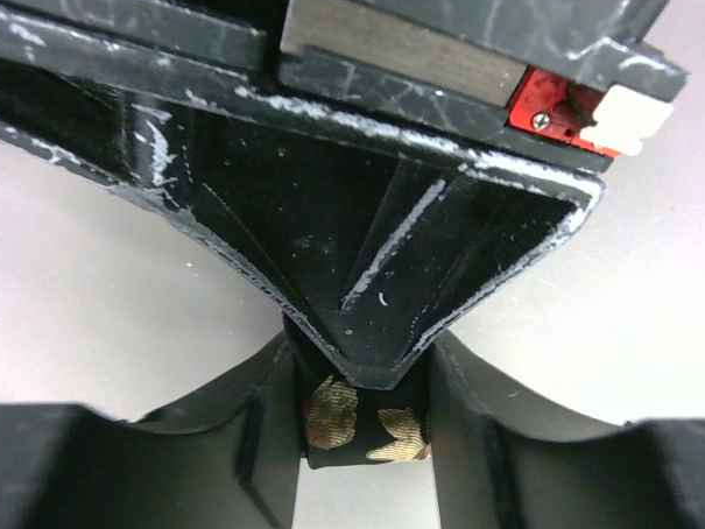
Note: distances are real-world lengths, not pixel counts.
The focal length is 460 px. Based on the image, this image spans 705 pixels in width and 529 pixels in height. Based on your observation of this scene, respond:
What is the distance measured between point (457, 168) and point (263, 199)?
0.107 ft

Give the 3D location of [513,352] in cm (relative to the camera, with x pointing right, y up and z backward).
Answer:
(5.4, -3.0, -15.1)

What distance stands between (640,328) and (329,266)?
119 millimetres

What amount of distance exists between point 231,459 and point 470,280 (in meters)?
0.054

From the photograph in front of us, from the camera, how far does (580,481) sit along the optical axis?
4.1 cm

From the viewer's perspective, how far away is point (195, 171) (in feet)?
0.224

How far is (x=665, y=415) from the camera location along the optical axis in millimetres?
152

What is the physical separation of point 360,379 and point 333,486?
0.066 m

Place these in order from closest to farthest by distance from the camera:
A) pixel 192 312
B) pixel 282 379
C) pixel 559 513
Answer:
pixel 559 513
pixel 282 379
pixel 192 312

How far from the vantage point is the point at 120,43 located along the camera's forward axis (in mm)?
47

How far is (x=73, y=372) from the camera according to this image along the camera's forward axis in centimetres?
15.9

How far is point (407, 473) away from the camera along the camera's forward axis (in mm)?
158

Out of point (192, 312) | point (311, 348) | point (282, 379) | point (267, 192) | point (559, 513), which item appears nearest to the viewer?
point (559, 513)

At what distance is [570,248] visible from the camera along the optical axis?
14.6 centimetres

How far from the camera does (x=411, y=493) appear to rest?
159 mm

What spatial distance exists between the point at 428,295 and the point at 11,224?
0.468 ft

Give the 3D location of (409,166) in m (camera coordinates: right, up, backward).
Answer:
(0.009, 0.016, -0.073)

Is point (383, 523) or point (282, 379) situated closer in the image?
point (282, 379)

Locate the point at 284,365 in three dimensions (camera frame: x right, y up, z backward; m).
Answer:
(-0.015, -0.023, -0.104)

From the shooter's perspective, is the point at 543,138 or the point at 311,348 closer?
the point at 543,138

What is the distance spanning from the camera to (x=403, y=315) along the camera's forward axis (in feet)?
0.333

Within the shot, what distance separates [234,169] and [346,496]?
133 millimetres

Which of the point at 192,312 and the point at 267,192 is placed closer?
the point at 267,192
